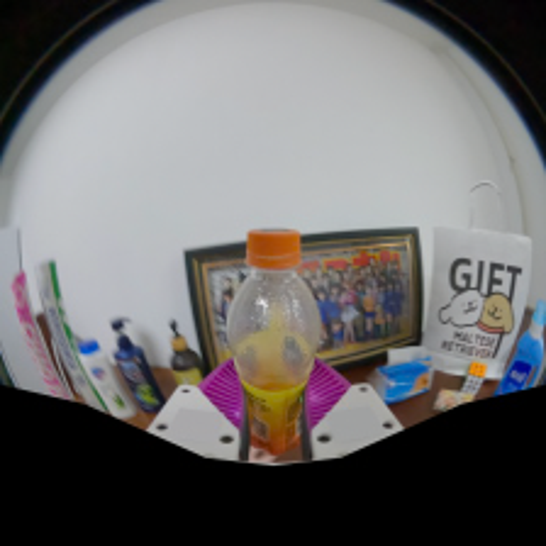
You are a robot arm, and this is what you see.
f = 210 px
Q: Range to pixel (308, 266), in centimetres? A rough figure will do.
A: about 50 cm
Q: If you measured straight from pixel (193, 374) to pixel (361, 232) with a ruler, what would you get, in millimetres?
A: about 510 mm
